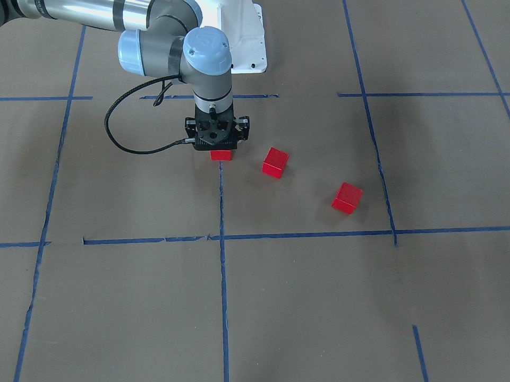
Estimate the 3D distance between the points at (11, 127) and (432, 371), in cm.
111.9
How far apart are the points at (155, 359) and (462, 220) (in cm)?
76.2
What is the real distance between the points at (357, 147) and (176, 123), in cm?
47.6
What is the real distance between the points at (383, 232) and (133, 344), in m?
0.599
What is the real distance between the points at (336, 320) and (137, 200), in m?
0.520
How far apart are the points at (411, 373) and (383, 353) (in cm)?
6.2
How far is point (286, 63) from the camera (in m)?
1.056
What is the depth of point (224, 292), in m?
0.785
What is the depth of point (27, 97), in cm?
96.8
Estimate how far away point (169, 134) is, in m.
0.940
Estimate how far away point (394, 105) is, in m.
1.011
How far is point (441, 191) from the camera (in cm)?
91.4
